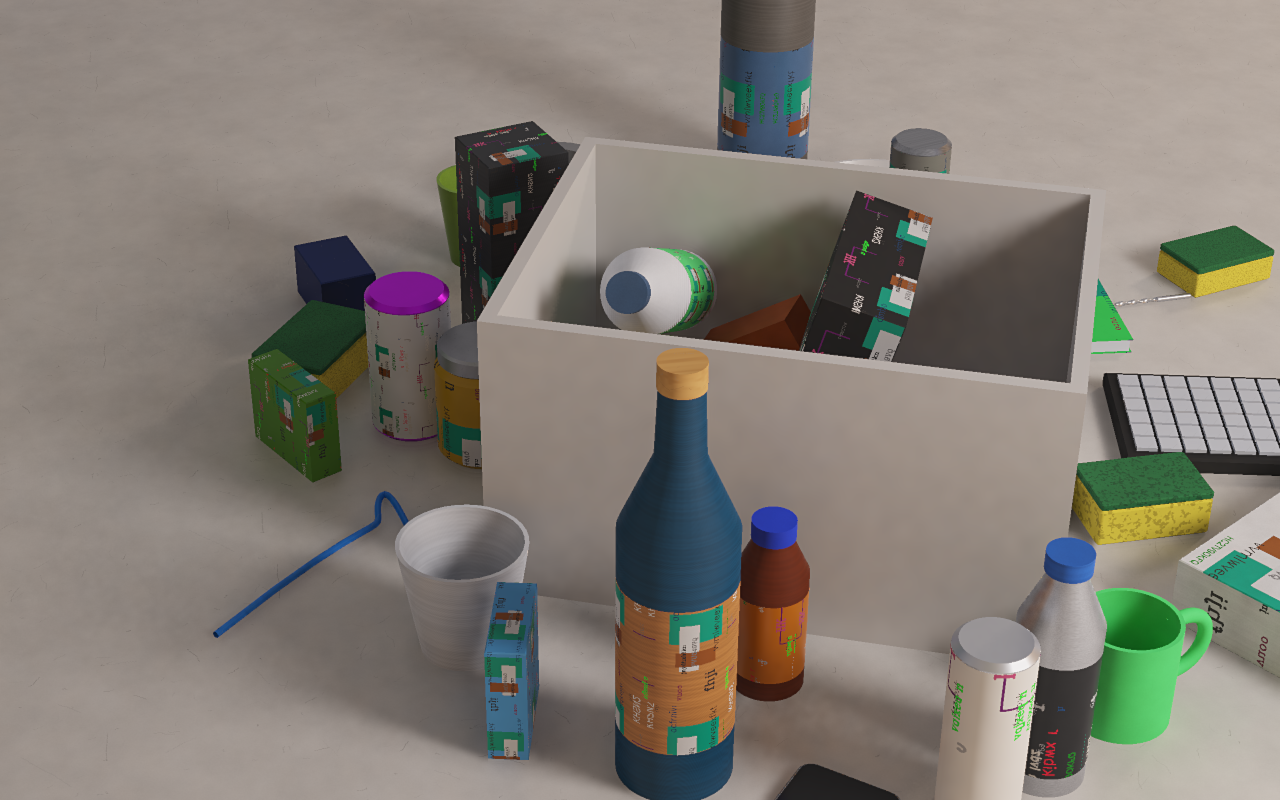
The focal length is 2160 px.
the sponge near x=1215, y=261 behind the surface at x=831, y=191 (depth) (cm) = 27
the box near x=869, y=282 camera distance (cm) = 152
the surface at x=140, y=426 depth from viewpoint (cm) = 173
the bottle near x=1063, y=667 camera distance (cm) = 131
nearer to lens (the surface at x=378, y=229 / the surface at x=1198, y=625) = surface at x=1198, y=625
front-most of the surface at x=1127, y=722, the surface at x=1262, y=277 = surface at x=1127, y=722
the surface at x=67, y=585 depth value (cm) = 155
